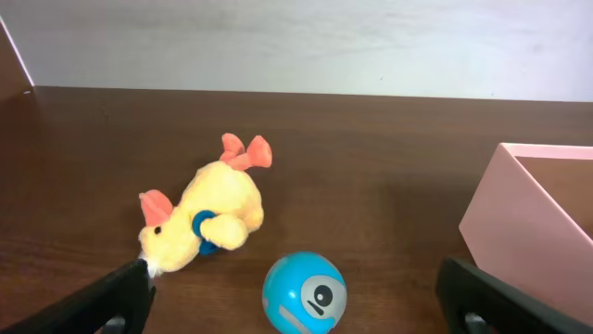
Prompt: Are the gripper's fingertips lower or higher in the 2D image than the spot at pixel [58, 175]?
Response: lower

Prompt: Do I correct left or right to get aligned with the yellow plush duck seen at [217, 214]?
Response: left

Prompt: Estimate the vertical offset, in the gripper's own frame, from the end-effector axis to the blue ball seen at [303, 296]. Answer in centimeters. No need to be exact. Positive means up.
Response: -8

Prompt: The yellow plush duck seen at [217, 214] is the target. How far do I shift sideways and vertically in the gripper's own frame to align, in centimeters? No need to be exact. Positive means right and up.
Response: [-7, -8]

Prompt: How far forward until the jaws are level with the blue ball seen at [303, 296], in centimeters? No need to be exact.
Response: 6

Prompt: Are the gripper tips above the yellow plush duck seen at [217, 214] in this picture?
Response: no

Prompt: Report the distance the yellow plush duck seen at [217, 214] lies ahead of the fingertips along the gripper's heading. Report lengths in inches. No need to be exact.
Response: 6

